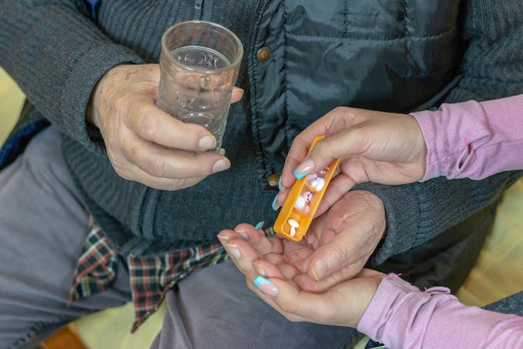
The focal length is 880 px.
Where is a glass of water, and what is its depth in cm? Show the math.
Pixel: (200, 73)
Endpoints: (198, 21), (213, 150)
Size in the image = sqrt((213 - 198)^2 + (150 - 21)^2) = 130 px
Physical size ≈ 10.3 cm
Depth = focal length * physical size / size in the image = 880 * 10.3 / 130 = 69.7 cm
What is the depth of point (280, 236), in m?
0.812
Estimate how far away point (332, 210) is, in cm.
81.4
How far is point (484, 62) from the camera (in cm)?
86.8
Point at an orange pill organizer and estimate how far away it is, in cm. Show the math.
Pixel: (303, 201)
Endpoints: (285, 236), (324, 136)
Size in the image = sqrt((324 - 285)^2 + (236 - 136)^2) = 107 px
Physical size ≈ 9.6 cm
Depth = focal length * physical size / size in the image = 880 * 9.6 / 107 = 79.0 cm
